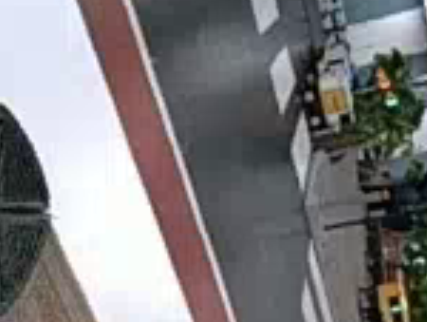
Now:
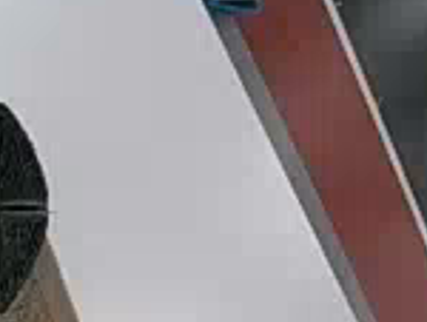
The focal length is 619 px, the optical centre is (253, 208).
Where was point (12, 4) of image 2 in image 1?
[9, 82]
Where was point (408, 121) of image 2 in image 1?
[208, 171]
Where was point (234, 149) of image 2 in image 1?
[120, 184]
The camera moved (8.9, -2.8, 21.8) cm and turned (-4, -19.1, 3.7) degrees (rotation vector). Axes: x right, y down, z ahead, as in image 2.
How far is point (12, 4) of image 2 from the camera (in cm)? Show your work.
In image 1: (9, 82)
Lens distortion: small
With the camera's turn undone = (9, 82) rotated by (4, 19.1, -3.7) degrees = (217, 55)
Shift in x = 217 - 12 = 205 px
Pixels from centre = 217 - 253 = -36 px
Depth = (focal length × move right - pixels from centre × move ahead) / shift = (619 × 8.9 - (-36) × 21.8) / 205 = (5509.1 - (-784.8)) / 205 = 6293.9 / 205 = 30.7 cm
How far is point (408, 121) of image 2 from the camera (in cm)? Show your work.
In image 1: (208, 171)
Lens distortion: small
With the camera's turn undone = (208, 171) rotated by (4, 19.1, -3.7) degrees = (415, 121)
Shift in x = 415 - 408 = 7 px, too small to triangulate
Depth by eye ≈ 347.6 cm
